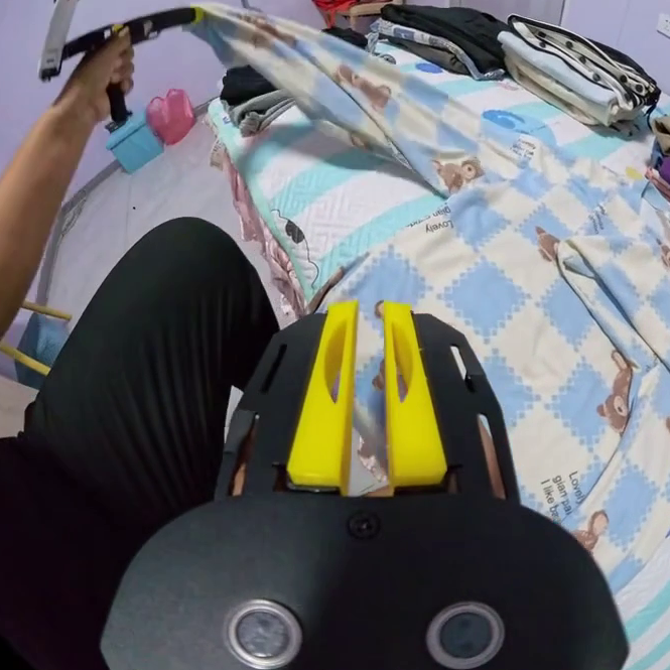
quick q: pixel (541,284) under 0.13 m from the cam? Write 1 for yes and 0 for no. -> 0
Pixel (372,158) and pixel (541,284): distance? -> A straight line from pixel (372,158) to pixel (541,284) would be 0.262 m long.
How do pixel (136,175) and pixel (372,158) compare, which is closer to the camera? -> Comparing how far pixel (136,175) and pixel (372,158) are from the camera, the nearer is pixel (372,158).
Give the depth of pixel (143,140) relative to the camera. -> Pixel (143,140) lies at roughly 1.443 m from the camera.
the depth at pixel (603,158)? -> Relative to the camera, pixel (603,158) sits at a depth of 0.284 m.
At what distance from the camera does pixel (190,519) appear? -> Pixel (190,519) has a depth from the camera of 0.050 m.
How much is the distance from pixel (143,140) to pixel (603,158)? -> As the crow flies, pixel (143,140) to pixel (603,158) is 2.391 m.
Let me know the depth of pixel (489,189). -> The estimated depth of pixel (489,189) from the camera is 0.289 m.
